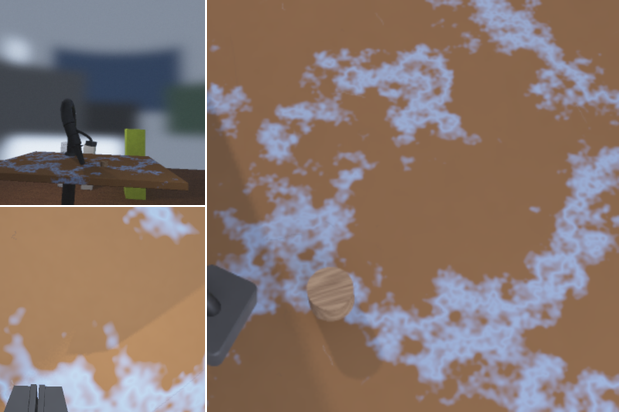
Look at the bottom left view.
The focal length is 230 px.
**Work out how far point column 67, row 406 is from the camera's viewpoint.**
Depth: 4.2 inches.

**Depth of point column 192, row 405 from the viewer?**
Its depth is about 5.0 inches.

**Report the depth value at point column 91, row 368.**
4.3 inches from the camera.

**Depth of point column 165, row 381 from the viewer?**
Somewhere near 4.8 inches.

**What's the as-the-crow-flies distance from point column 91, row 368 to point column 80, row 319?**
1.0 inches

**What is the distance between the camera and point column 80, row 319?**
Approximately 4.2 inches.

